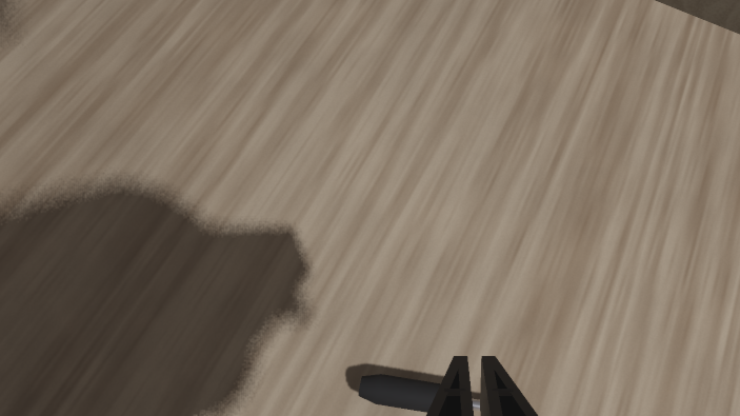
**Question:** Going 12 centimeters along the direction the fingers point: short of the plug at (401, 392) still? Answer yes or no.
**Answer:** No.

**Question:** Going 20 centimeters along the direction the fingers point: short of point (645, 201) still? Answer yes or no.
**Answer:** No.

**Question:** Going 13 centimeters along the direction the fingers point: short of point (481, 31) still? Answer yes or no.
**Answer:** Yes.

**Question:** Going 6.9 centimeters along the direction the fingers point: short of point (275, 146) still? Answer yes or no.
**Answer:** Yes.

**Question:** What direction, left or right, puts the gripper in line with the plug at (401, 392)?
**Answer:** The answer is left.

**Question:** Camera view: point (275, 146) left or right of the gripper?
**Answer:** I'd say left.

